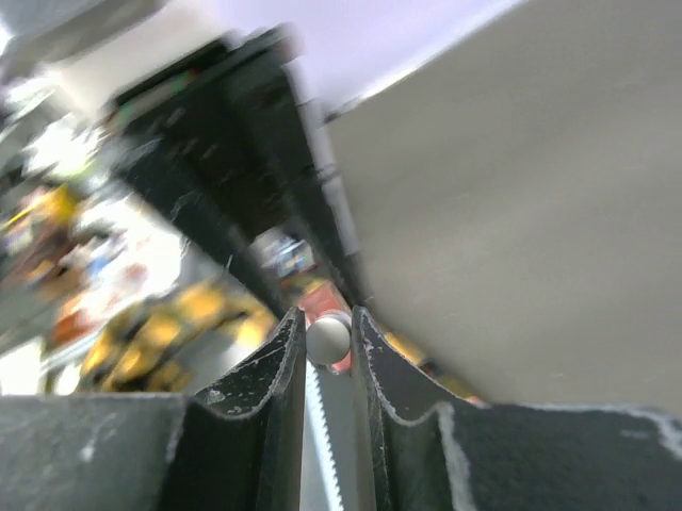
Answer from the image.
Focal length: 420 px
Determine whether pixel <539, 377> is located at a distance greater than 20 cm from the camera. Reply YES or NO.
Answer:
YES
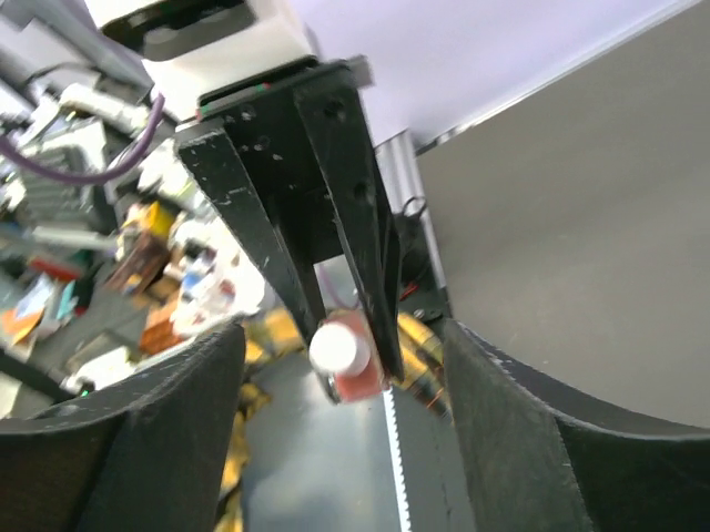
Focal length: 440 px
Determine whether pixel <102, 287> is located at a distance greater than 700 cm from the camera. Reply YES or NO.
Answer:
NO
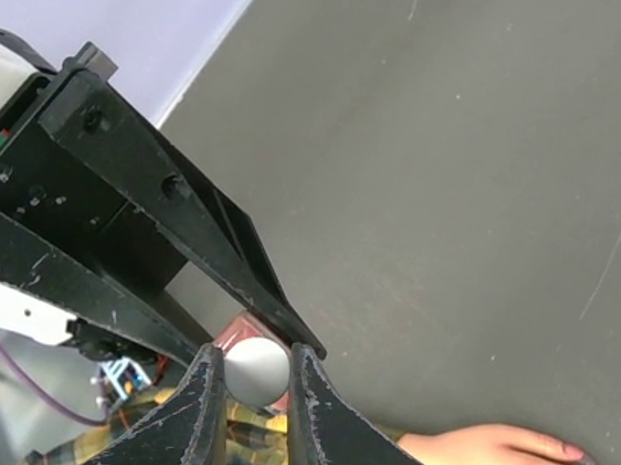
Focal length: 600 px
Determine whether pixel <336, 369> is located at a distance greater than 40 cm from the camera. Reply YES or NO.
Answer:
YES
